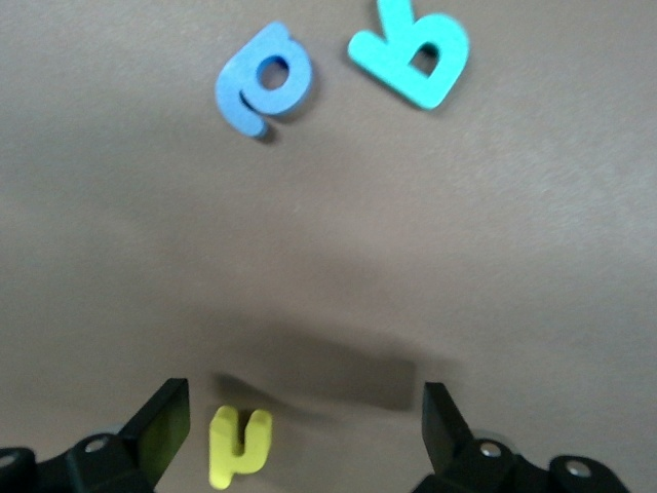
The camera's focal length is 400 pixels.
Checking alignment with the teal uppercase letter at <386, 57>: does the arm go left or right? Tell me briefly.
The teal uppercase letter at <386, 57> lies to the gripper's right.
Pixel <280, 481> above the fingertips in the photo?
No.
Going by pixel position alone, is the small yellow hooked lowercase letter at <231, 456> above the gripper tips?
No.
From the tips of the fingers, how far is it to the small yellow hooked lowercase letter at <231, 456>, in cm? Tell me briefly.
Straight-line range from the fingertips to the small yellow hooked lowercase letter at <231, 456>: 3.7cm.
